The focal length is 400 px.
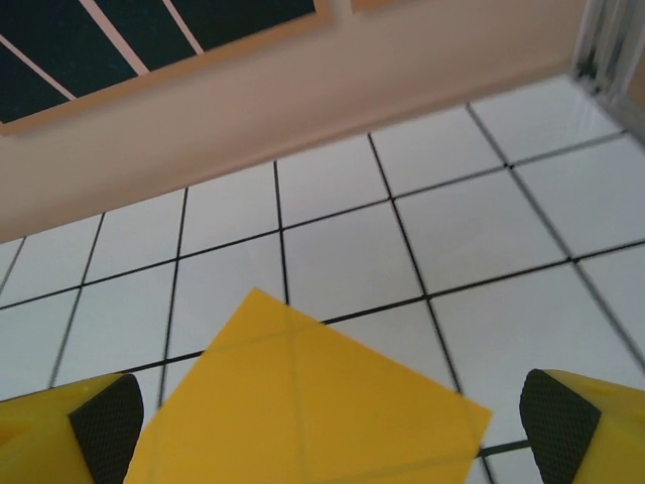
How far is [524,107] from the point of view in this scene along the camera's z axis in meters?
0.370

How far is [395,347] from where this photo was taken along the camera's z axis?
0.862ft

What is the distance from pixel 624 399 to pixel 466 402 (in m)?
0.175

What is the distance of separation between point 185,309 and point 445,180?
0.243 meters

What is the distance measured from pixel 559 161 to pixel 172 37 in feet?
1.111

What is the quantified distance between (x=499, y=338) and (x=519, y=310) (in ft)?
0.080

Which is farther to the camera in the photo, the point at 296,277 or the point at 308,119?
the point at 308,119

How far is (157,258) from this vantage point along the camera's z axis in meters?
0.370

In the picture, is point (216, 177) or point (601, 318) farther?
point (216, 177)

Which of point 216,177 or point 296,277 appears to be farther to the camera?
point 216,177

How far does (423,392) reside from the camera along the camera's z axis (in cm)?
24.1

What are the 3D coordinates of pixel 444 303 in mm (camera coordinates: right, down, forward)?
(84, 39, 273)

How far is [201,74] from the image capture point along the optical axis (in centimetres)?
36.1

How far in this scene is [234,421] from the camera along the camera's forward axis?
0.259 meters

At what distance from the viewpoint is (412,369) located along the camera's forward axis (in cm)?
25.1

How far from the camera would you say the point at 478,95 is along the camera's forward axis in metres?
0.404

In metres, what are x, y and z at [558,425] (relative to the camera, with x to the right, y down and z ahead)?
(0.048, 0.036, 0.079)

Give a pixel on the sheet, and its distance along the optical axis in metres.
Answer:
[312,403], 0.254 metres
